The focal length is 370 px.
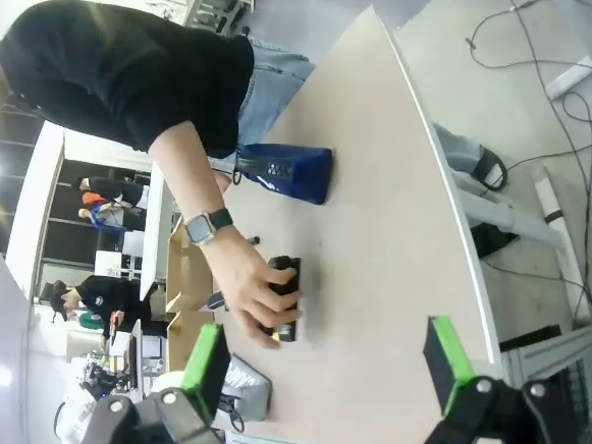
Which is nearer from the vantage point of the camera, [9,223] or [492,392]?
[492,392]

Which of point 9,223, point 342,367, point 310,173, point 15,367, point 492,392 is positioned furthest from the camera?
point 9,223

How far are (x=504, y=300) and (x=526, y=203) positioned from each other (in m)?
0.32

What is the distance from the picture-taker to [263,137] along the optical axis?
2.655 ft

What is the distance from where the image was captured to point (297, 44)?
2.54 m

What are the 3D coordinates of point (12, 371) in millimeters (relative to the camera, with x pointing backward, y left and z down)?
(-4011, 4290, 2197)

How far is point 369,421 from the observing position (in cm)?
37.7

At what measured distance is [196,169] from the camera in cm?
51.3

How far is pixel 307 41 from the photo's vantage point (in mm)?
2398

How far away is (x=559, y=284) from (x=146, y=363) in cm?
260.3

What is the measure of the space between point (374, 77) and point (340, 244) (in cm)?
23.5

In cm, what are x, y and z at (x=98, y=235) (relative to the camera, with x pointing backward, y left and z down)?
(-600.6, 359.3, 23.0)

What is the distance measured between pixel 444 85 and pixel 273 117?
3.009ft

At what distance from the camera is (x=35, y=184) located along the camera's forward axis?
5.10 metres

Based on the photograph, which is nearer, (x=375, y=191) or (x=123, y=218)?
(x=375, y=191)

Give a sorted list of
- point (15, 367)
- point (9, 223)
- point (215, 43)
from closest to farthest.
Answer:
point (215, 43)
point (15, 367)
point (9, 223)

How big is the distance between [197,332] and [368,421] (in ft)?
1.87

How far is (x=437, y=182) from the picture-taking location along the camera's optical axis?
1.166 ft

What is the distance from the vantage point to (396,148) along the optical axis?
1.359 feet

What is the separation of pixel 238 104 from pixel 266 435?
0.68 metres

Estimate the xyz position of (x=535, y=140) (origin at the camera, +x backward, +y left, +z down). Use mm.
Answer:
(-994, -774, -272)

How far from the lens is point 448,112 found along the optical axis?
1.32m

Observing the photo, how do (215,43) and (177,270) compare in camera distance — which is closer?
(215,43)
